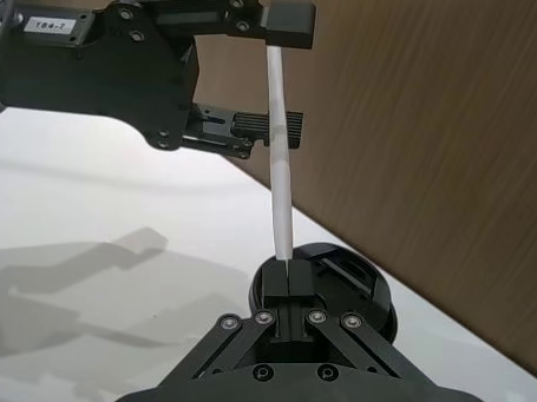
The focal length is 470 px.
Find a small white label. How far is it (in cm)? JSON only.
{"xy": [45, 25], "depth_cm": 20.8}
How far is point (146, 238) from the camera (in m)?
0.437
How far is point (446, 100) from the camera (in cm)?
39.0
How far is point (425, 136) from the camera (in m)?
0.411
